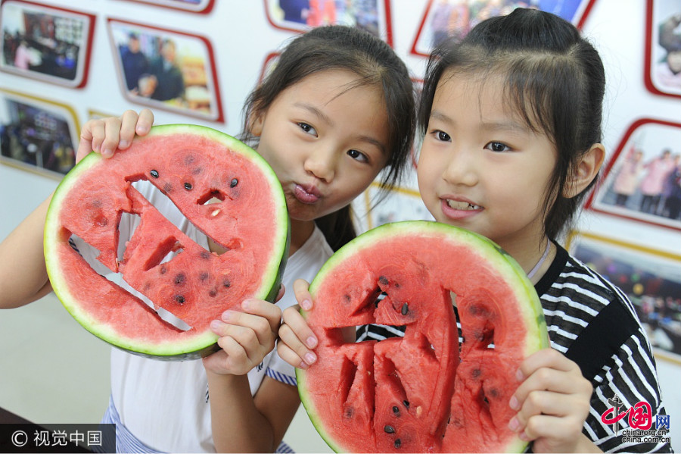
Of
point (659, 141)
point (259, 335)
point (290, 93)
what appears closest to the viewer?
point (259, 335)

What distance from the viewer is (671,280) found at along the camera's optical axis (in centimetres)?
213

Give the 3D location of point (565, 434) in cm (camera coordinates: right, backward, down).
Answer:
(33, -82, 31)

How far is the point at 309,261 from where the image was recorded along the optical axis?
4.84 ft

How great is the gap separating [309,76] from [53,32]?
238 centimetres

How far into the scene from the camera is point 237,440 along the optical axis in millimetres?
1259

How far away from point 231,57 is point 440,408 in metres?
2.13

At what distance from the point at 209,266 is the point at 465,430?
565 millimetres

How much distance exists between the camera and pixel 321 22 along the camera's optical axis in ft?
7.85

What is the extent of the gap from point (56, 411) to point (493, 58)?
244cm

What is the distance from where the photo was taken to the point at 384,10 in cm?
228

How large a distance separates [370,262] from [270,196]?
25cm

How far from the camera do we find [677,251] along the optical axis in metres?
2.08

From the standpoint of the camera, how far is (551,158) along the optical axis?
1.07 m

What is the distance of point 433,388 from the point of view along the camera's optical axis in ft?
3.23

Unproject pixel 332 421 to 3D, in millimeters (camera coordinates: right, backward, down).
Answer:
(-15, -1020, 357)

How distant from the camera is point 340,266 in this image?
1.03m

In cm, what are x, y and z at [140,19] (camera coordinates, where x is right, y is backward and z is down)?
(-101, -279, -105)

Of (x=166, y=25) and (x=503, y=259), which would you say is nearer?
(x=503, y=259)

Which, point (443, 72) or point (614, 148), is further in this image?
point (614, 148)

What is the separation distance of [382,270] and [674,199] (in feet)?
5.02

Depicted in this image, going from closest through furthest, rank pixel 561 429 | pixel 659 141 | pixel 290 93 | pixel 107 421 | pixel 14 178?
1. pixel 561 429
2. pixel 290 93
3. pixel 107 421
4. pixel 659 141
5. pixel 14 178

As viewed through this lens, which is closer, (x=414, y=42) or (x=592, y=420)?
(x=592, y=420)
